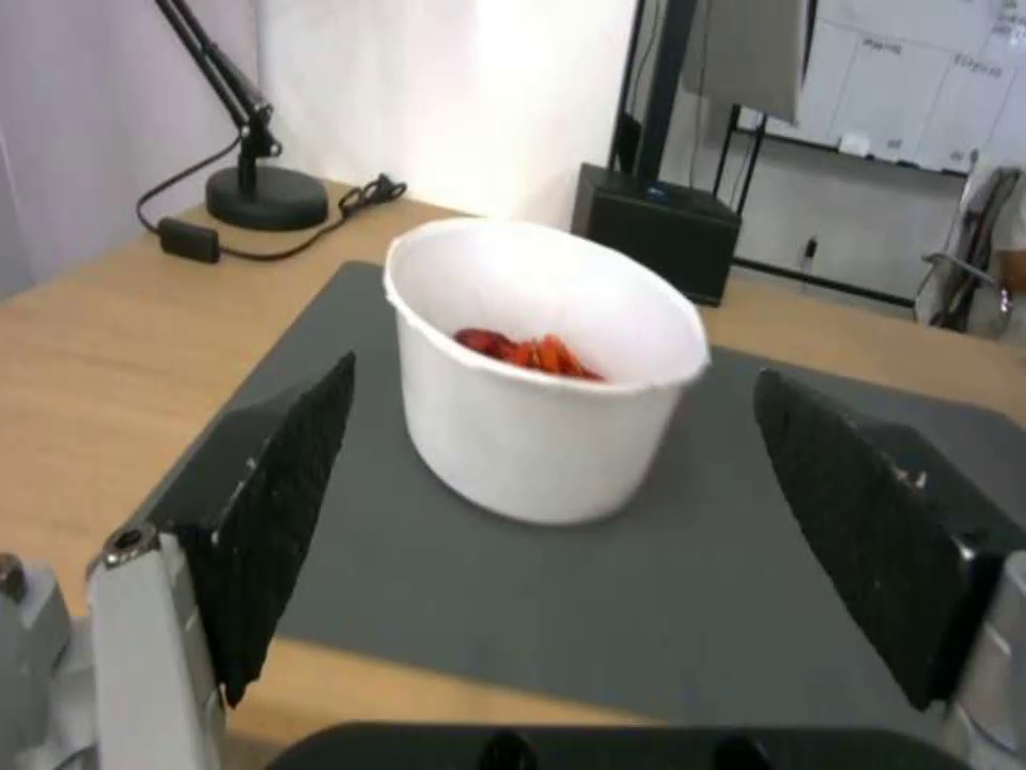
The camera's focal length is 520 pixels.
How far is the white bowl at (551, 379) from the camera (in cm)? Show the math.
Actual span: about 19.6 cm
Edge pixels: (385, 285), (660, 442)
Span in pixels = sqrt((660 - 385)^2 + (442 - 285)^2) = 317 px
Distance from the camera = focal length * actual span / span in pixels = 520 * 19.6 / 317 = 32.2 cm
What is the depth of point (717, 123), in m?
2.762
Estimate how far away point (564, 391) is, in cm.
29.2
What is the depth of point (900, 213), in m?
2.927
